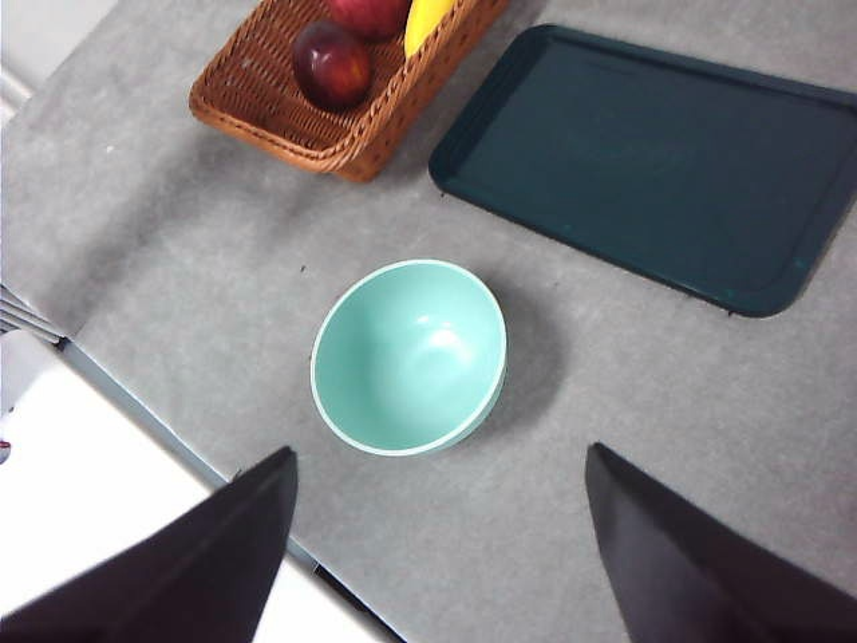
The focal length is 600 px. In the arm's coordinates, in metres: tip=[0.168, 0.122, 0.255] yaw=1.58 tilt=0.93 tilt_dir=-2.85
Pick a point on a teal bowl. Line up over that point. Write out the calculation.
Teal bowl: at (409, 358)
Where the gripper would land: (593, 582)
Offset right in the image ≈ -0.104 m
Offset up in the image ≈ 0.139 m
Image right, in the arm's axes = (cos(yaw), sin(yaw)) = (cos(1.58), sin(1.58)) = (-0.009, 1.000)
Image up, in the arm's axes = (-sin(yaw), cos(yaw)) = (-1.000, -0.009)
Move = offset right · image right + offset up · image up = -0.104 · (-0.009, 1.000) + 0.139 · (-1.000, -0.009) = (-0.138, -0.105) m
Target = tip + move = (0.168, 0.122) + (-0.138, -0.105) = (0.030, 0.017) m
Length of the move = √((-0.138)² + (-0.105)²) = 0.173 m
Lined up already (within 0.02 m)? 0.173 ≥ 0.02, so no
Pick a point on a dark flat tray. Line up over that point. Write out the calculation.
Dark flat tray: at (656, 161)
Where the gripper would land: (593, 582)
Offset right in the image ≈ 0.073 m
Offset up in the image ≈ 0.254 m
Image right, in the arm's axes = (cos(yaw), sin(yaw)) = (cos(1.58), sin(1.58)) = (-0.009, 1.000)
Image up, in the arm's axes = (-sin(yaw), cos(yaw)) = (-1.000, -0.009)
Move = offset right · image right + offset up · image up = 0.073 · (-0.009, 1.000) + 0.254 · (-1.000, -0.009) = (-0.255, 0.071) m
Target = tip + move = (0.168, 0.122) + (-0.255, 0.071) = (-0.087, 0.193) m
Length of the move = √((-0.255)² + 0.071²) = 0.265 m
Lined up already (within 0.02 m)? 0.265 ≥ 0.02, so no
